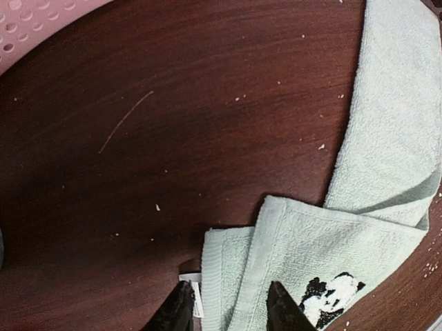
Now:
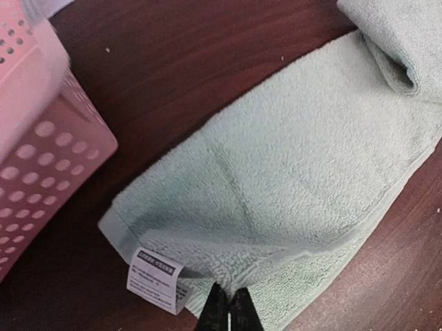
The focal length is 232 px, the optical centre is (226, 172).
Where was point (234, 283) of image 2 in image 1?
moved
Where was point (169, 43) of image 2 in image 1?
out of view
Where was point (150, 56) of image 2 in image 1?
out of view
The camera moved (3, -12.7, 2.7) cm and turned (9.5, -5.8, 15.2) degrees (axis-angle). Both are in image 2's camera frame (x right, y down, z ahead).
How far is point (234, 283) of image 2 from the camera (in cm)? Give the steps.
Match in image 1: it moved, so can't triangulate
Depth ≈ 9.1 cm
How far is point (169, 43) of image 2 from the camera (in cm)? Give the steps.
Match in image 1: out of view, so can't triangulate
Depth ≈ 17.3 cm
